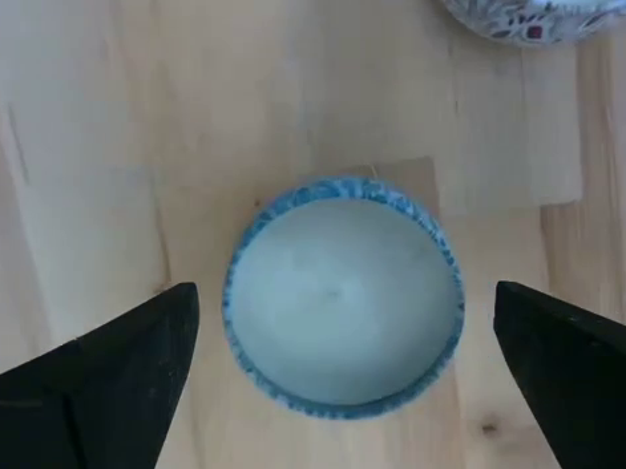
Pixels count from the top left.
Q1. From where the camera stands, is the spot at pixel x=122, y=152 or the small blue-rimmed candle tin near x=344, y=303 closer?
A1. the small blue-rimmed candle tin near x=344, y=303

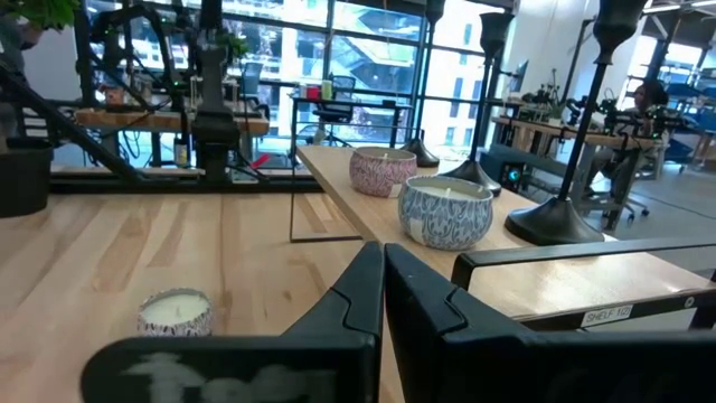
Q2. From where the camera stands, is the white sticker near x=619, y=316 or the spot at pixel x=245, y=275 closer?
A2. the white sticker near x=619, y=316

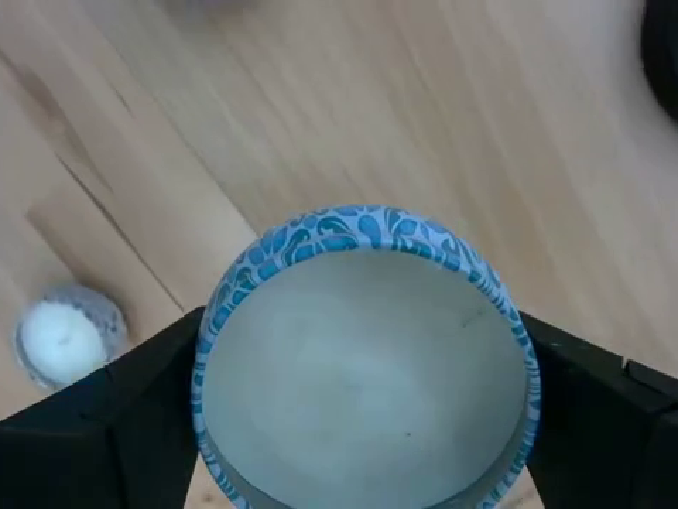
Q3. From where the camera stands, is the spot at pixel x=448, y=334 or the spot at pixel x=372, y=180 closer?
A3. the spot at pixel x=448, y=334

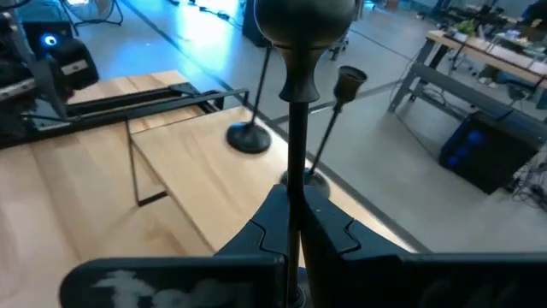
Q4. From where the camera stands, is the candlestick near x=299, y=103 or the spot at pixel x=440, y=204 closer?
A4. the candlestick near x=299, y=103

